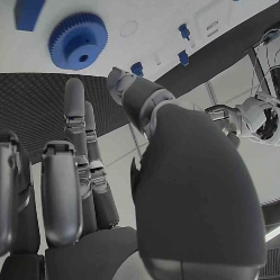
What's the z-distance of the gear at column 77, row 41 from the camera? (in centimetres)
12 cm.

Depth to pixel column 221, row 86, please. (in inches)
54 in.

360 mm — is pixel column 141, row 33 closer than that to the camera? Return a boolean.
True

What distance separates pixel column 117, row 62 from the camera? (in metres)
0.24 m.

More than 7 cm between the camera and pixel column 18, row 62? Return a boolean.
True

